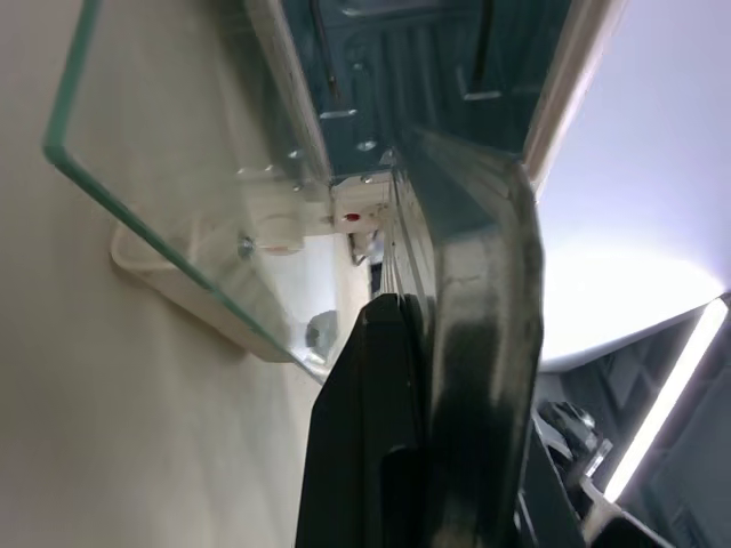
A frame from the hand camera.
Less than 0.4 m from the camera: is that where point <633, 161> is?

no

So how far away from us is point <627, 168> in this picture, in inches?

Estimated at 33.5 in.

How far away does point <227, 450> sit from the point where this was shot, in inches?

7.8 in or so.

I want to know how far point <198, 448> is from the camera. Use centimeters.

About 17.7 cm.

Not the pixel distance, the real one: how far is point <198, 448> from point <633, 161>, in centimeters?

Roughly 92.3 cm.

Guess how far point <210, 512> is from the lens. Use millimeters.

Looks like 182 mm.

